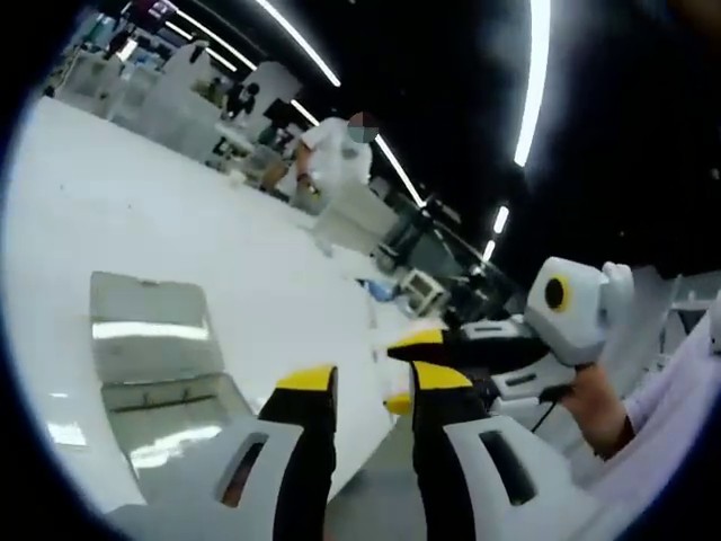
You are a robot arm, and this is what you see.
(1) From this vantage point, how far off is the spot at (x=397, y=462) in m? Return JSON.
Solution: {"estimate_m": 0.297}
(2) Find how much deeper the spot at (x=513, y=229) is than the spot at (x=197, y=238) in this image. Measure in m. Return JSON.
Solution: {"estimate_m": 3.763}
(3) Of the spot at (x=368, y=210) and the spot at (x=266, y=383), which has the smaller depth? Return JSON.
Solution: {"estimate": "spot at (x=266, y=383)"}
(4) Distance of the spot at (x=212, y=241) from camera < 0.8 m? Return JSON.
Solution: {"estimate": true}
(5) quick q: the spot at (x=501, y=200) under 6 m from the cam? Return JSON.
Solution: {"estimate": true}
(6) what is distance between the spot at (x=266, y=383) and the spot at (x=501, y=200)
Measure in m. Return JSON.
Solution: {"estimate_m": 4.486}
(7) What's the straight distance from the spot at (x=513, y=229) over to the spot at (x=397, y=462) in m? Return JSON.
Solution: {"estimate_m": 4.949}
